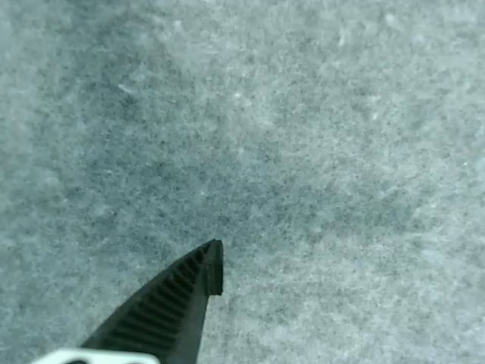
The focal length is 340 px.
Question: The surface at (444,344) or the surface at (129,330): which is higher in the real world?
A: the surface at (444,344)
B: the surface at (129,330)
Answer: B

